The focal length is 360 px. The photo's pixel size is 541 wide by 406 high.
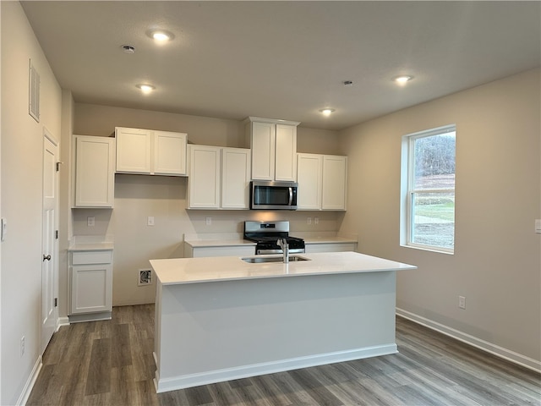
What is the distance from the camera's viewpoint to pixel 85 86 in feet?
12.5

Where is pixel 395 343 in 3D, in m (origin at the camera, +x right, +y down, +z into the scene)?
(1.18, 1.33, 3.41)

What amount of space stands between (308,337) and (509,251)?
6.54 feet

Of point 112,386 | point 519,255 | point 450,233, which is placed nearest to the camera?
point 112,386

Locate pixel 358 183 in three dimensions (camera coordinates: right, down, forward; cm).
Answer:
(131, -30, 538)

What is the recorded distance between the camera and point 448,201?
3.99 m

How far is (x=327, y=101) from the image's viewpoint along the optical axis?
4.21 metres

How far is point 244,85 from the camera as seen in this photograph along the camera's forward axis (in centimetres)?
369

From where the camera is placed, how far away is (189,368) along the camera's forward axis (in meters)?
2.69

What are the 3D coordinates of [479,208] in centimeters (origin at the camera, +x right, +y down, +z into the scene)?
(206, 5, 356)

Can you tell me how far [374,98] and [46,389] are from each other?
4034mm

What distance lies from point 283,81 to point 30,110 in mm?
2147

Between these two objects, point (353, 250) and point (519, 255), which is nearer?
point (519, 255)

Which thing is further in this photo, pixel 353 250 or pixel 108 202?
pixel 353 250

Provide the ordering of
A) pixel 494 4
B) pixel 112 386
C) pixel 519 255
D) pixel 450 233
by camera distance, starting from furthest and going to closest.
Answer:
1. pixel 450 233
2. pixel 519 255
3. pixel 112 386
4. pixel 494 4

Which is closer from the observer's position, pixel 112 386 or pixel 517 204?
pixel 112 386

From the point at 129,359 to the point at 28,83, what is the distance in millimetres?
2299

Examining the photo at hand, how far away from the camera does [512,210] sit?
328 centimetres

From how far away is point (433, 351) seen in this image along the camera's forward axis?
340cm

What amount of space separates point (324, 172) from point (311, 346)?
2991 mm

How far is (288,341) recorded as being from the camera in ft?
9.84

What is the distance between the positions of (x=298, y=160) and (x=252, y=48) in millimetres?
2644

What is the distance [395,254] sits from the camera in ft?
15.1
